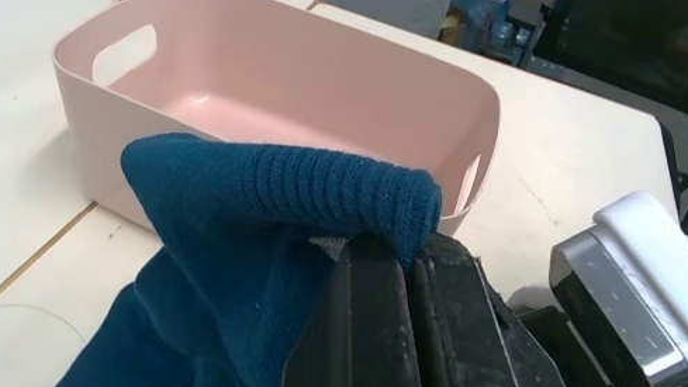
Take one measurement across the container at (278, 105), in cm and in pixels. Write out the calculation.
Actual size ≈ 25.1 cm
Edge pixels: (64, 100), (498, 112)
Size in the image = sqrt((498 - 64)^2 + (112 - 100)^2) = 434 px
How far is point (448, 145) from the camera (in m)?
0.394
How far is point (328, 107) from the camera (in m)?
0.422
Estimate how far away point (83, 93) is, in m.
0.281
